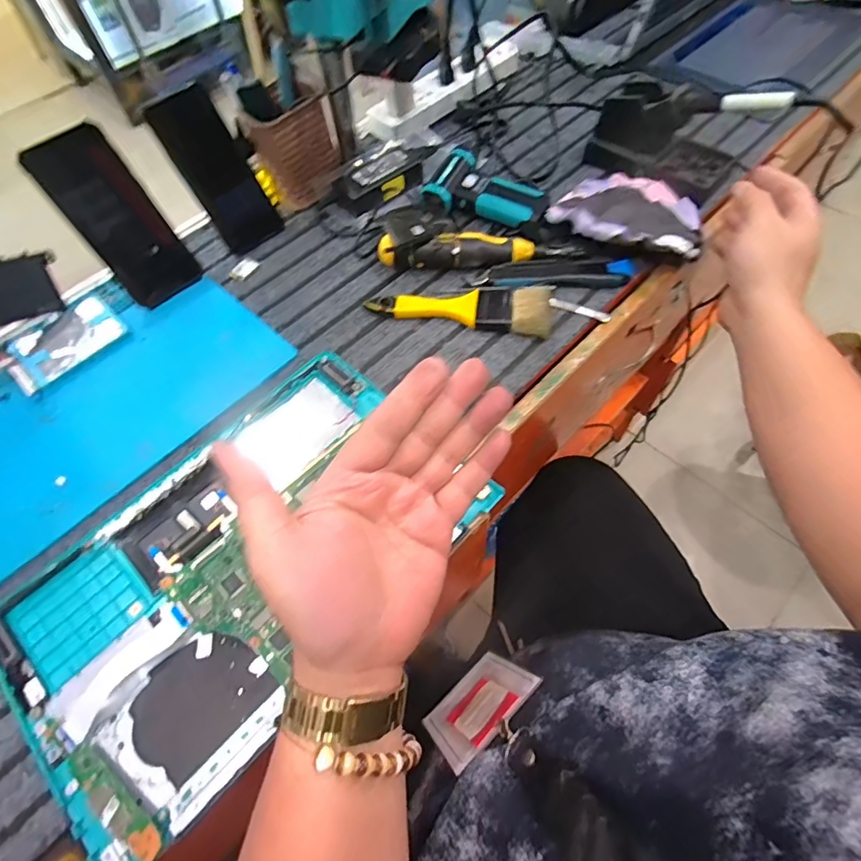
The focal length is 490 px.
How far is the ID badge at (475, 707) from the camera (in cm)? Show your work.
Opposite edges: (532, 673), (448, 764)
Real span across the line of sight ≈ 11.0 cm
Apparent span = √((532 − 448)² + (764 − 673)²) = 124 px
Depth = focal length × real span / apparent span = 490 × 11.0 / 124 = 43.5 cm
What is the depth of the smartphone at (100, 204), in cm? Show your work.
Opposite edges: (51, 136), (172, 297)
Real span across the line of sight ≈ 20.6 cm
Apparent span = √((172 − 51)² + (297 − 136)²) = 201 px
Depth = focal length × real span / apparent span = 490 × 20.6 / 201 = 50.2 cm
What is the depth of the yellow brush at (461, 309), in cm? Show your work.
Opposite edges: (367, 309), (552, 309)
Real span across the line of sight ≈ 19.0 cm
Apparent span = 552 − 367 = 185 px
Depth = focal length × real span / apparent span = 490 × 19.0 / 185 = 50.3 cm
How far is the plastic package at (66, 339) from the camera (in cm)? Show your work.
Opposite edges: (10, 375), (113, 309)
Real span across the line of sight ≈ 12.8 cm
Apparent span = √((113 − 10)² + (375 − 309)²) = 122 px
Depth = focal length × real span / apparent span = 490 × 12.8 / 122 = 51.4 cm
